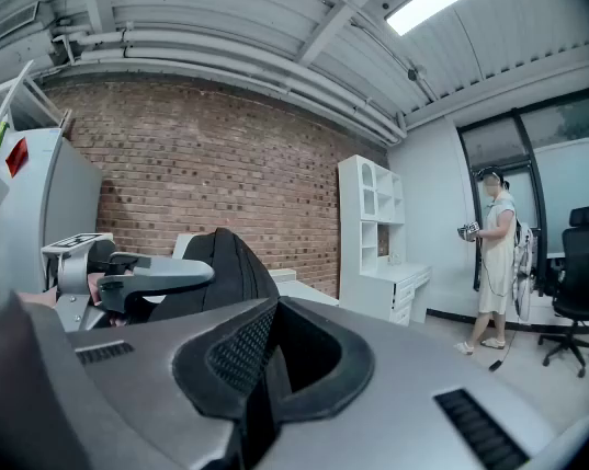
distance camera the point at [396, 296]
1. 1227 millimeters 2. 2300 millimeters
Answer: 1
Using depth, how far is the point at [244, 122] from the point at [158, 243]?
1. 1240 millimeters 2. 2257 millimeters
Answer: 1
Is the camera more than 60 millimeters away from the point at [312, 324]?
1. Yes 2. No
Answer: 1
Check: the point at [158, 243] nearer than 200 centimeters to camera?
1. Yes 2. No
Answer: 1
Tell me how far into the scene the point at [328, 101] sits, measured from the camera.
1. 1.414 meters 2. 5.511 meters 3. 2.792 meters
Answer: 1
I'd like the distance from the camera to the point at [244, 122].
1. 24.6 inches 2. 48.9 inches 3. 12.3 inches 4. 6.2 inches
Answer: 2
